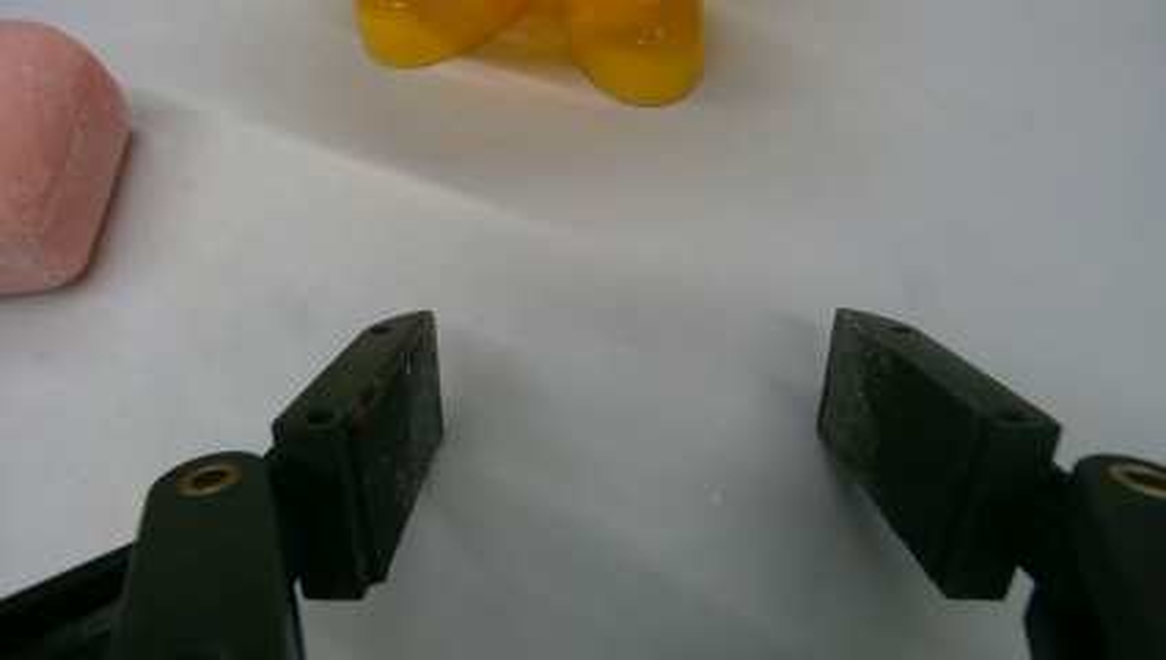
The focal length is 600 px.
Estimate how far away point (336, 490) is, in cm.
6.3
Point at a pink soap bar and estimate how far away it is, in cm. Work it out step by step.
Pixel: (61, 100)
Edge pixels: (64, 37), (64, 281)
Apparent size = 281 - 37 = 244 px
Physical size ≈ 5.0 cm
Depth = focal length × physical size / apparent size = 600 × 5.0 / 244 = 12.3 cm
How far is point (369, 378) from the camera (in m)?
0.07
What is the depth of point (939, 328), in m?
0.12
